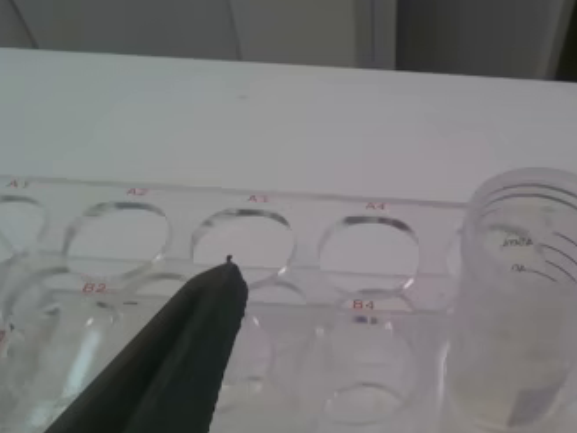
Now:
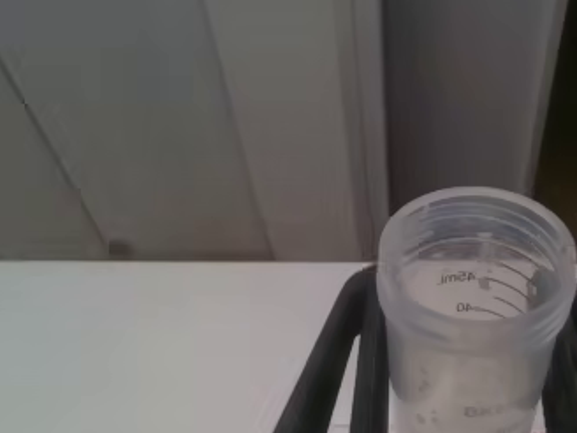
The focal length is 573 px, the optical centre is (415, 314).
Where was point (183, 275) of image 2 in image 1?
[149, 72]
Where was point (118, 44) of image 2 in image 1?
out of view
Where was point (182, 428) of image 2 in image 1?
[137, 232]
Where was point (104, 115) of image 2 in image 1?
out of view
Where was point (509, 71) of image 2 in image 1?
out of view
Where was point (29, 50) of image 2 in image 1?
out of view
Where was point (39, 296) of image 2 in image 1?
out of view
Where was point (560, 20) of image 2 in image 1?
out of view
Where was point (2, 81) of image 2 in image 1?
out of view
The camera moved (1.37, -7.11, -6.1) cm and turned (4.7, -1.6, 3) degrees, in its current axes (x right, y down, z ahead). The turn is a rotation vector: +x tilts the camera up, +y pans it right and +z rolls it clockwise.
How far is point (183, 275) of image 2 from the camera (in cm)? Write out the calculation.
Match in image 1: (149, 72)
Lens distortion: small
Corrected for the turn = (149, 72) rotated by (-4.7, 1.6, -3) degrees = (165, 141)
Shift in y = 141 - 275 = -134 px
Pixels from centre = 141 - 314 = -173 px
Depth = (focal length * move down - pixels from centre * move ahead) / shift = (573 * (-7.11) - (-173) * (-6.1)) / (-134) = (-4074.03 - 1055.3) / (-134) = -5129.33 / (-134) = 38.3 cm
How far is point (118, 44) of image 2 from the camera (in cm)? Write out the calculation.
Match in image 1: out of view, so can't triangulate
Estimated depth: about 93.8 cm
